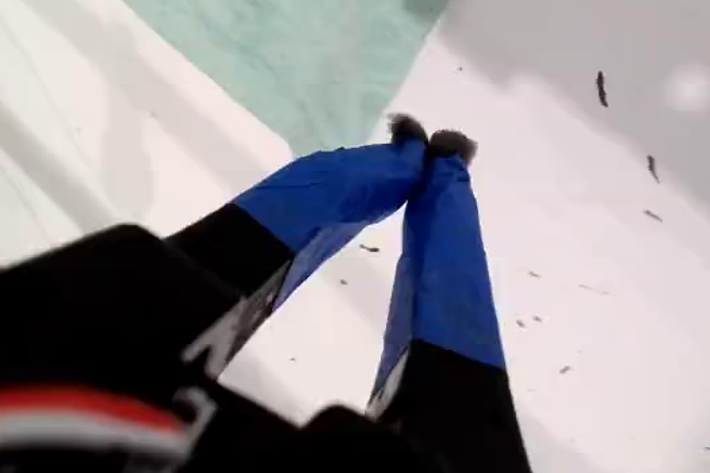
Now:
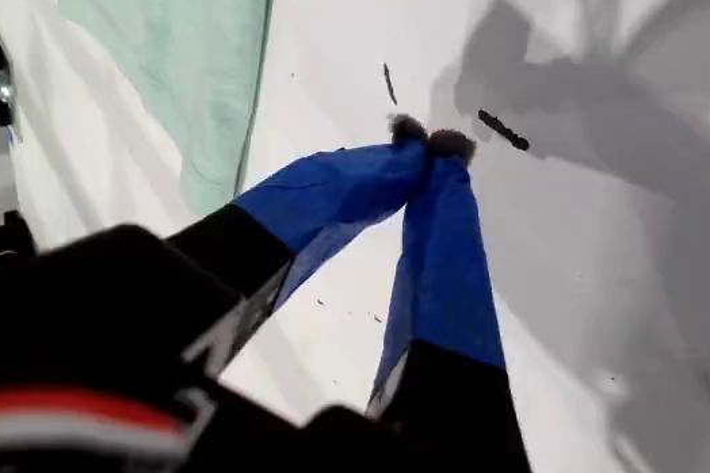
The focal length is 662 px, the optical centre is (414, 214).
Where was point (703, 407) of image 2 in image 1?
out of view
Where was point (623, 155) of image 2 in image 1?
out of view
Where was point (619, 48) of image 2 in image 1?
out of view
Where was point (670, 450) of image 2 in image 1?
out of view
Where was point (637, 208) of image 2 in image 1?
out of view
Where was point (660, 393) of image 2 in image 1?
out of view
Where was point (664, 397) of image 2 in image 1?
out of view
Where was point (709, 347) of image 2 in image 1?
out of view
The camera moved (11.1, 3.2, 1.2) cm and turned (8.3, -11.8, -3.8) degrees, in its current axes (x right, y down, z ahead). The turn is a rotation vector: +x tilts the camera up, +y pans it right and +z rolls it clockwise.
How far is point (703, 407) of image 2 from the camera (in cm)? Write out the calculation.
In image 1: out of view, so can't triangulate
Estimated depth ~ 14.1 cm
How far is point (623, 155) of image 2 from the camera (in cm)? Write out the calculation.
In image 1: out of view, so can't triangulate
Estimated depth ~ 13.6 cm
